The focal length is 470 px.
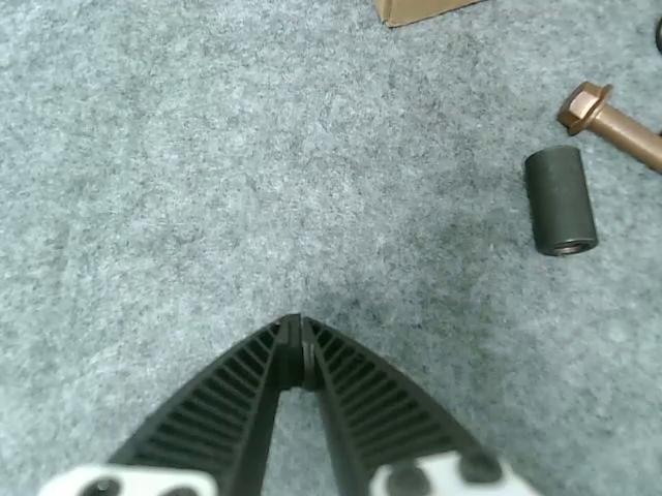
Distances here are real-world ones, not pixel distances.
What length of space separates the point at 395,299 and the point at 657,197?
0.341 ft

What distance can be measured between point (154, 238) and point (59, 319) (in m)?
0.041

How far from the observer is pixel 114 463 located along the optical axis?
0.250ft

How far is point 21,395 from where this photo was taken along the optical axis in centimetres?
15.0

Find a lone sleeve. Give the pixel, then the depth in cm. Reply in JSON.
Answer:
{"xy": [560, 200], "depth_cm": 15.4}

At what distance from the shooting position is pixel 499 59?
0.614ft

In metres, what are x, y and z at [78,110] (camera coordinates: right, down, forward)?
(-0.096, -0.053, 0.180)

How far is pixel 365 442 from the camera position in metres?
0.082

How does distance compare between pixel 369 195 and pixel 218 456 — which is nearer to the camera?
pixel 218 456

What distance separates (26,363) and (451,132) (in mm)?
169

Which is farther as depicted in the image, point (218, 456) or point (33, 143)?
point (33, 143)

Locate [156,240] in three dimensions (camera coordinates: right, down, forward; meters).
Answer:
(-0.061, -0.003, 0.166)

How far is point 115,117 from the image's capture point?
7.06 inches

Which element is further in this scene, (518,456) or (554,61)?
(554,61)

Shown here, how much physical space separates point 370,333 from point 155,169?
0.098m

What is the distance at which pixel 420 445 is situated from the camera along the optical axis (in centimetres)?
8.1

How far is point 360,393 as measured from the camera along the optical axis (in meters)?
0.096

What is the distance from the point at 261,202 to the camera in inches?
6.69
